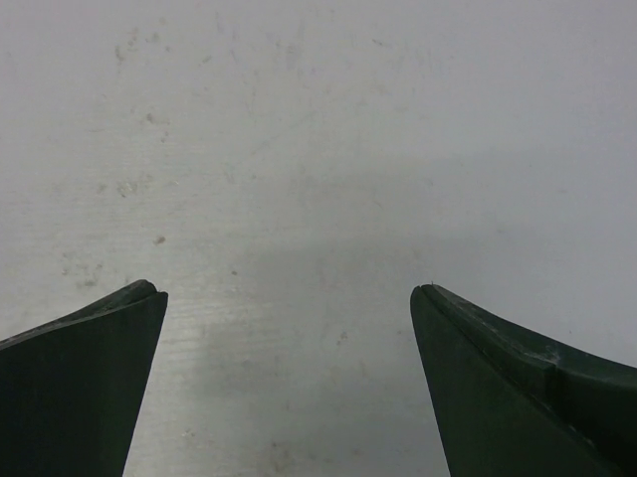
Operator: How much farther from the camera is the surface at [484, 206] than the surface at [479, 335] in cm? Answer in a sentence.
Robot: Measured from the camera, the surface at [484, 206] sits behind the surface at [479, 335] by 15 centimeters.
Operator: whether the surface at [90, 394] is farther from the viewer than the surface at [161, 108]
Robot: no
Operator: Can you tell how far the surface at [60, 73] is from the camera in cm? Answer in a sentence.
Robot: The range from the camera to the surface at [60, 73] is 25 centimeters.
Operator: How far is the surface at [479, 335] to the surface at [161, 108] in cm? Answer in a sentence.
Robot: The direct distance between the surface at [479, 335] and the surface at [161, 108] works out to 22 centimeters.
